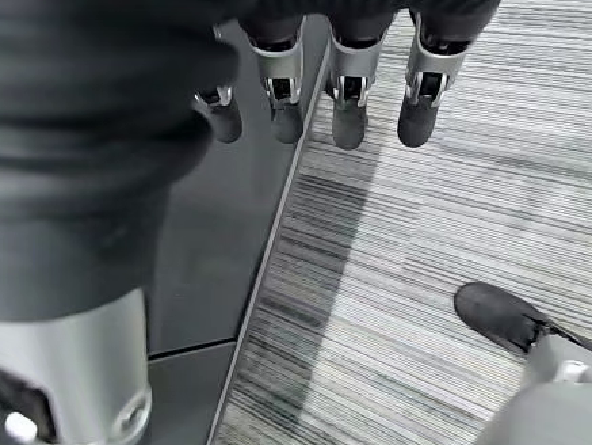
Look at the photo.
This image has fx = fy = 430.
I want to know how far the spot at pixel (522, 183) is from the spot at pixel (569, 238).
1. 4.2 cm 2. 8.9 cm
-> 2
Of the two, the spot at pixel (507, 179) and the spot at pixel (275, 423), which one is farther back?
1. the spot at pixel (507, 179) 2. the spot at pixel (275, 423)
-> 2
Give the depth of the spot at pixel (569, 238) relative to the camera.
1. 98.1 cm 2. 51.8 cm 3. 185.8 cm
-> 2
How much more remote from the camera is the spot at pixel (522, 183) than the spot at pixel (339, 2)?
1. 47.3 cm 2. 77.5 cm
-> 1
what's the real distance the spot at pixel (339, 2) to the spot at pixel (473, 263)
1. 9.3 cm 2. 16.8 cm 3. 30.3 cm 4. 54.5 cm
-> 4
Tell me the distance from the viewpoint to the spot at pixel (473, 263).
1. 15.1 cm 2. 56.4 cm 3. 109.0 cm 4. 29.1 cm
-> 2
